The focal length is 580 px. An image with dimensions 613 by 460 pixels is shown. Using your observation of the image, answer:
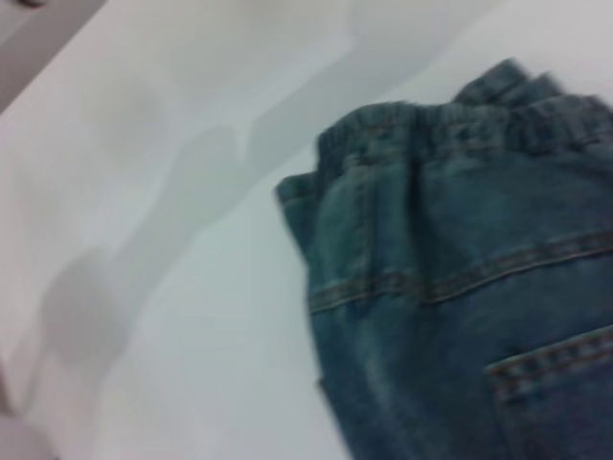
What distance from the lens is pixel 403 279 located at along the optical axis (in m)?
0.24

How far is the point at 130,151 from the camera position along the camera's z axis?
0.52 m

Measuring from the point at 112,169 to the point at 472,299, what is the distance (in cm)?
38.1

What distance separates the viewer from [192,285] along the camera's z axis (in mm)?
404

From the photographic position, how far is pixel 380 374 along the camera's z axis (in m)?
0.23

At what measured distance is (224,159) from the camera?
17.70 inches

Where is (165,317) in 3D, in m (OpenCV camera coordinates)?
(-0.102, 0.060, 0.403)

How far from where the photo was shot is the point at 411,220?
0.26m

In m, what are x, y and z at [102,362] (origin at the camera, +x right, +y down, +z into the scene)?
(-0.149, 0.093, 0.414)

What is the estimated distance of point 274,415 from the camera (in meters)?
0.33

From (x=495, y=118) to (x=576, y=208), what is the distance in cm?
6.2

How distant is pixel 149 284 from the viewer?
426 millimetres

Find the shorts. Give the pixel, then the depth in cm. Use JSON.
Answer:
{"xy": [451, 315], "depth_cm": 24.0}

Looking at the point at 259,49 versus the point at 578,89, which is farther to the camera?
the point at 259,49

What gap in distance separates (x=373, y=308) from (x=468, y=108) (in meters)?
0.12

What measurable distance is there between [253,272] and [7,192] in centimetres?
35.6

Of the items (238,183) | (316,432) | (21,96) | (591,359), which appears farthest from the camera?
(21,96)

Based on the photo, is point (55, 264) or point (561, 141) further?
point (55, 264)

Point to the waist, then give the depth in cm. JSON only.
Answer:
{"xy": [451, 120], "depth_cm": 28.3}
